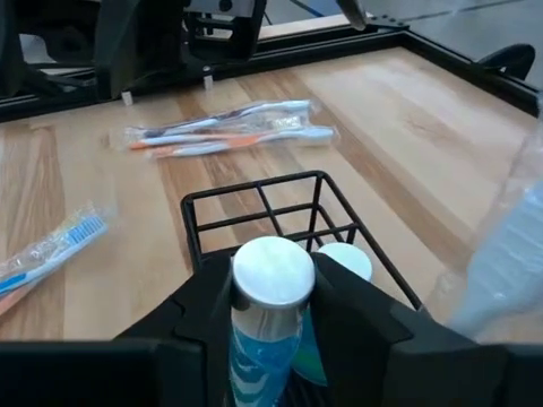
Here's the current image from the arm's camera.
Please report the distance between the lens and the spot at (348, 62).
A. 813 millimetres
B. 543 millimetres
B
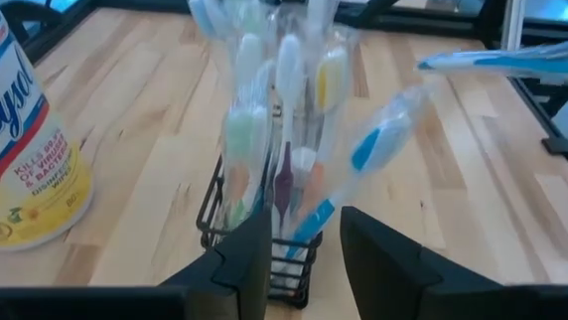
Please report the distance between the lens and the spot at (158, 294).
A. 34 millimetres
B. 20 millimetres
A
